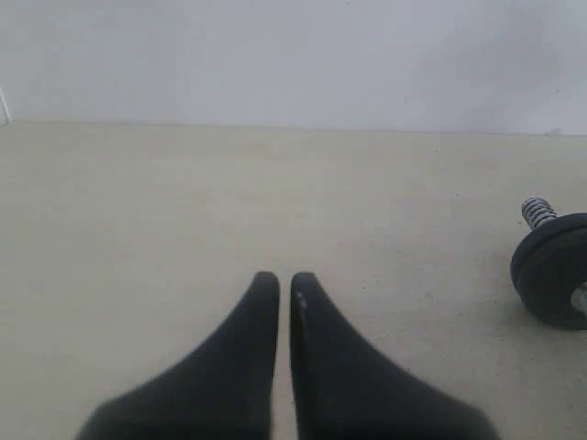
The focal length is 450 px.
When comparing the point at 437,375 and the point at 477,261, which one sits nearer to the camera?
the point at 437,375

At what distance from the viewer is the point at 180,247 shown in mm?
411

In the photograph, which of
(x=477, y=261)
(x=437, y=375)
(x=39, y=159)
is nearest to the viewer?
(x=437, y=375)

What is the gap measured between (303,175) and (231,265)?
0.175 metres

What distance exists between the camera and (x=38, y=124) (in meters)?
0.646

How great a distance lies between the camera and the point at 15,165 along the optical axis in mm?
541

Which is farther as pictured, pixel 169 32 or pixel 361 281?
pixel 169 32

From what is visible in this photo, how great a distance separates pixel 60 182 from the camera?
0.506 meters

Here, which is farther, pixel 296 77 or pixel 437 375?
pixel 296 77

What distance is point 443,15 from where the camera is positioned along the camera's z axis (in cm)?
55.4

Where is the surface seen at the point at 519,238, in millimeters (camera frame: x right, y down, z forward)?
(215, 37, 430)

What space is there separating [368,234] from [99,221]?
0.263 metres

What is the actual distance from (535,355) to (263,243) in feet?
0.755

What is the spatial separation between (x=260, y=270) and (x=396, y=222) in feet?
0.499

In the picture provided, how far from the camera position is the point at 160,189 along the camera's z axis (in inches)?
19.55

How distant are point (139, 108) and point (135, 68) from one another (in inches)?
2.23

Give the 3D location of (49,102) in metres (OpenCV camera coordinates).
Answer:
(-0.328, -0.132, 0.619)

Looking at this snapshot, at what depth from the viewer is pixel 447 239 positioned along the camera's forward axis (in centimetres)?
42.8

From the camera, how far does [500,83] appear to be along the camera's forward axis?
595mm

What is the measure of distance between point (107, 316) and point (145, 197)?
0.167 metres

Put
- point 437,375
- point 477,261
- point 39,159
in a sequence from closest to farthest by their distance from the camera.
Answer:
point 437,375 → point 477,261 → point 39,159

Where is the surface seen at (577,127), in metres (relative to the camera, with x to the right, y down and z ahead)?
(0.396, -0.100, 0.633)

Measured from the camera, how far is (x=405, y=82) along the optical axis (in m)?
0.594
